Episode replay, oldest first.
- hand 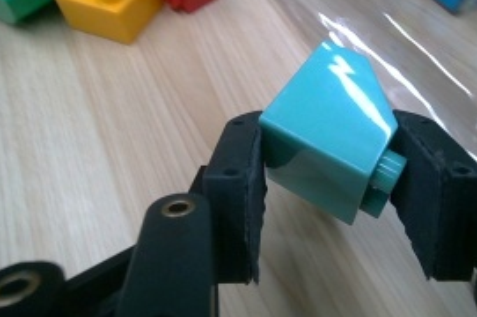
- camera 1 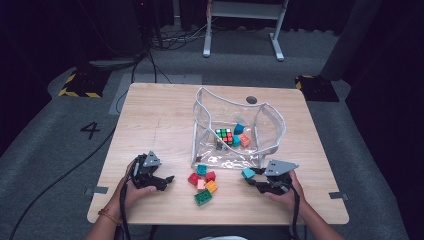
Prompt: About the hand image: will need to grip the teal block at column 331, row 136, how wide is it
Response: 1.1 inches

